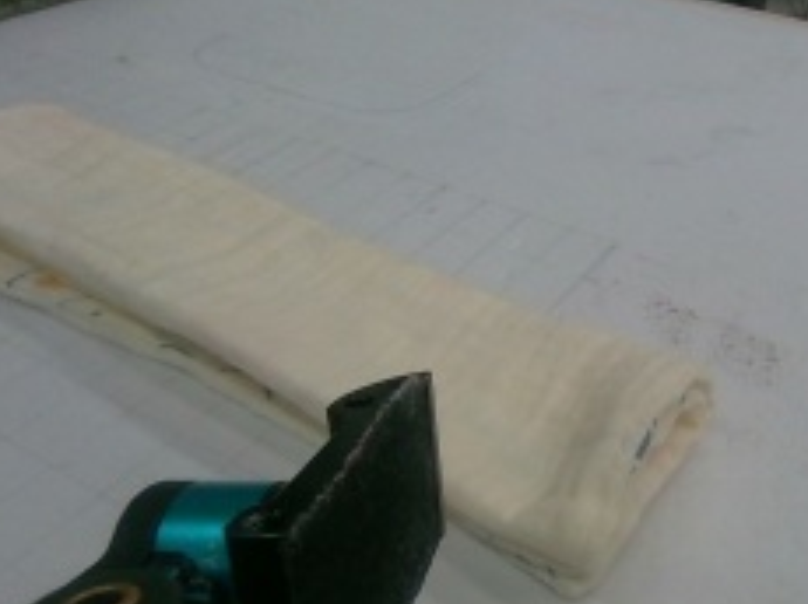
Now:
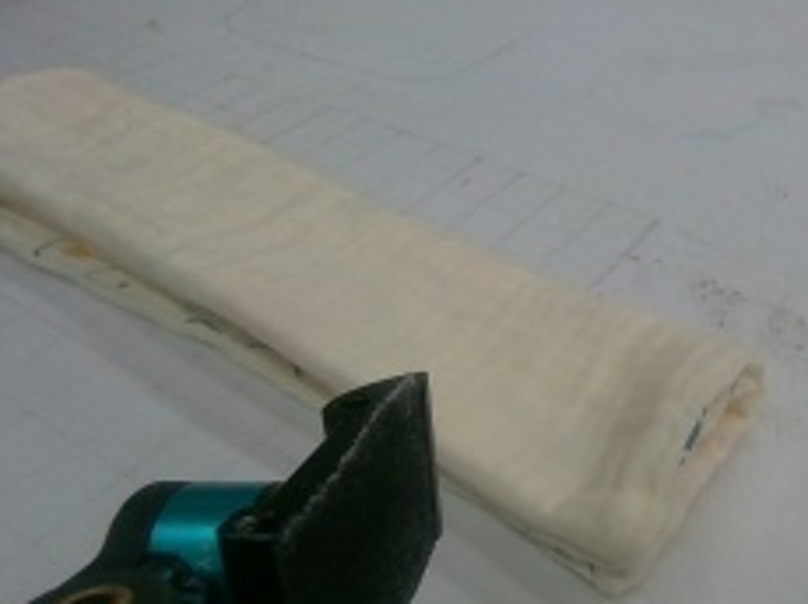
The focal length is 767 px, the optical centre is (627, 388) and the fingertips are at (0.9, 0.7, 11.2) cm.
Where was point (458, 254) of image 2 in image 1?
[423, 279]
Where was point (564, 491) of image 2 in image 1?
[523, 499]
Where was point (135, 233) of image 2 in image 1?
[108, 263]
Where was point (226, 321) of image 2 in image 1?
[198, 346]
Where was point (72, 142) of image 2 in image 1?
[44, 176]
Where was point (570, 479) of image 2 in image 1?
[530, 488]
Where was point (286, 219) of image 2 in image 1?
[256, 248]
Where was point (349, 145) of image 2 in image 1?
[318, 175]
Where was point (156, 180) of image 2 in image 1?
[128, 212]
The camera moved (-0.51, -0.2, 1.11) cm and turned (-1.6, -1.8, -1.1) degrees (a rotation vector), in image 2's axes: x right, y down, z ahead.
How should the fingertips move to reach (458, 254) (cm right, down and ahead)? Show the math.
In image 1: (423, 279)
Lens distortion: small
With the camera's turn undone = (423, 279) rotated by (1.6, 1.8, 1.1) degrees = (450, 254)
Disparity in x = 450 - 458 = -8 px, too small to triangulate
Depth: about 22.4 cm
Right of the camera = (x - centre x) * depth / focal length = (458 - 627) * 22.4 / 767 = -4.9 cm
Down from the camera = (y - centre y) * depth / focal length = (254 - 388) * 22.4 / 767 = -3.9 cm
From the fingertips = (right, down, depth) - fingertips = (-4.9, -3.9, 22.4) - (0.9, 0.7, 11.2) = (-5.8, -4.6, 11.2) cm
Between the fingers? no
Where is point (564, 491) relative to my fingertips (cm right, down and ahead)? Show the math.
In image 1: (523, 499)
Lens distortion: small
With the camera's turn undone = (523, 499) rotated by (1.6, 1.8, 1.1) degrees = (546, 475)
Disparity in x = 546 - 564 = -18 px
Pixels from centre = 546 - 627 = -81 px
Depth = (focal length * move right - pixels from centre * move ahead) / disparity = (767 * (-0.51) - (-81) * 1.11) / (-18) = (-391.17 - (-89.91)) / (-18) = -301.26 / (-18) = 16.7 cm
Right of the camera = (x - centre x) * depth / focal length = (564 - 627) * 16.7 / 767 = -1.4 cm
Down from the camera = (y - centre y) * depth / focal length = (491 - 388) * 16.7 / 767 = 2.2 cm
From the fingertips = (right, down, depth) - fingertips = (-1.4, 2.2, 16.7) - (0.9, 0.7, 11.2) = (-2.3, 1.5, 5.5) cm
Between the fingers? no
